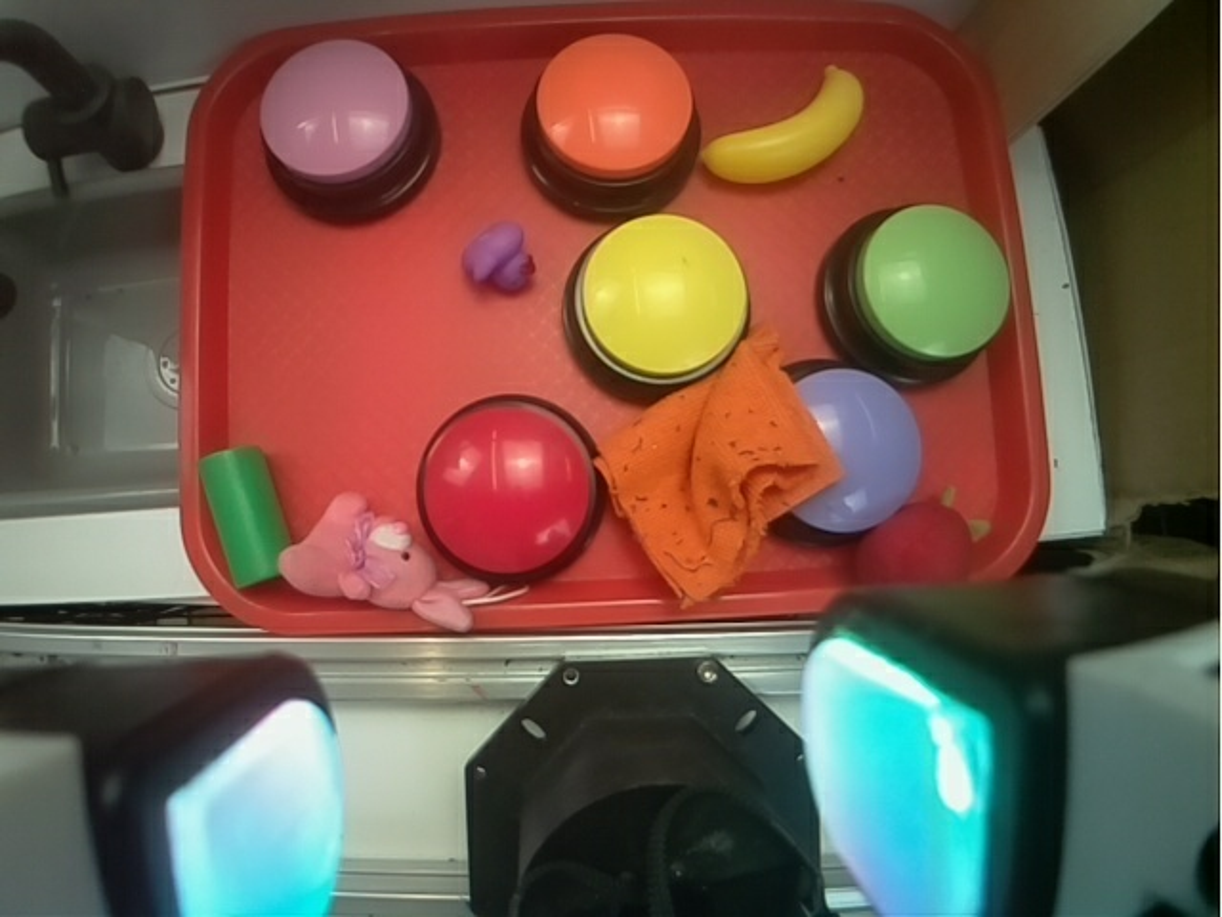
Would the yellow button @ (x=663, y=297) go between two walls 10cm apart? yes
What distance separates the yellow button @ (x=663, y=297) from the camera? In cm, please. 27.0cm
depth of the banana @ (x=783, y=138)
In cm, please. 28.9cm
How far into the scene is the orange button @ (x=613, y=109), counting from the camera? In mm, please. 277mm
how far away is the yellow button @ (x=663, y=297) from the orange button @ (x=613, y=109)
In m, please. 0.090m
